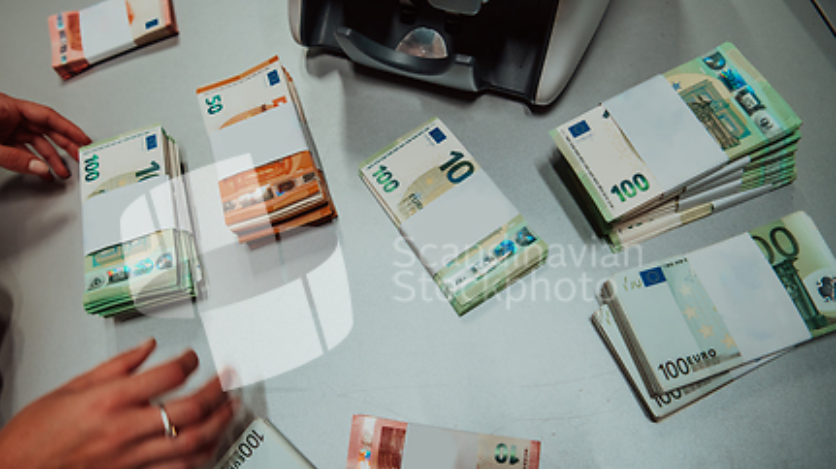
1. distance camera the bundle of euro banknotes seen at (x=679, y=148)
15.7 inches
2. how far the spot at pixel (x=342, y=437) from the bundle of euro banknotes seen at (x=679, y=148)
10.9 inches
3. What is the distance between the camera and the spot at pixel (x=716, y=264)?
15.6 inches
